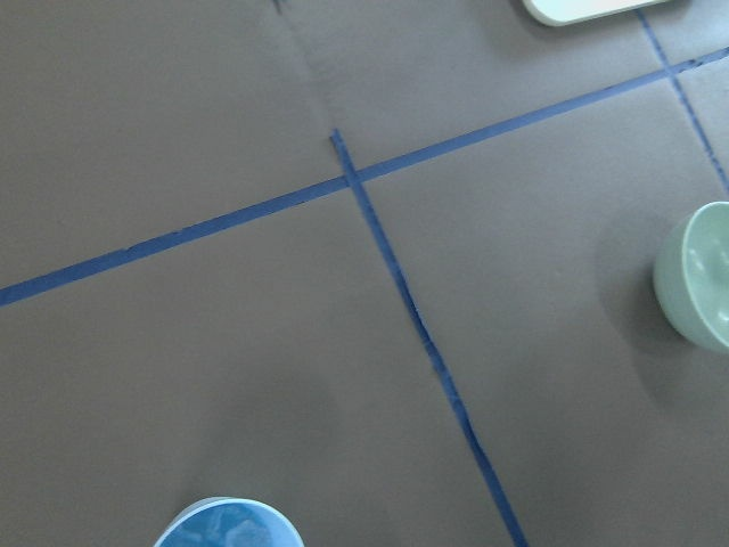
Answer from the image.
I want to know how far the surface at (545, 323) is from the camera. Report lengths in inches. 17.5 inches.
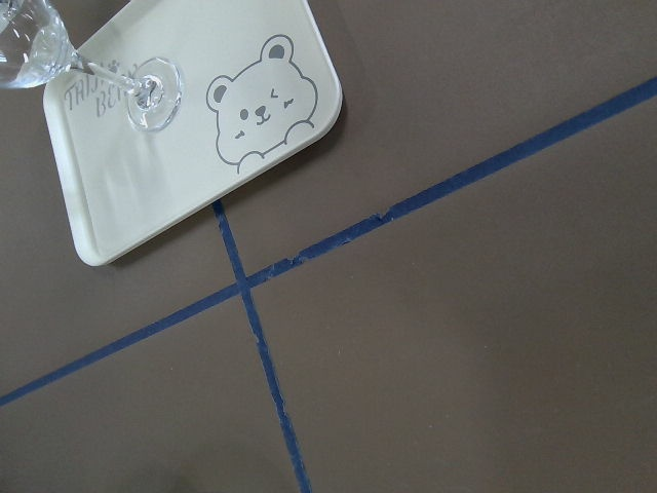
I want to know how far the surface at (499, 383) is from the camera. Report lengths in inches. 11.8 inches.
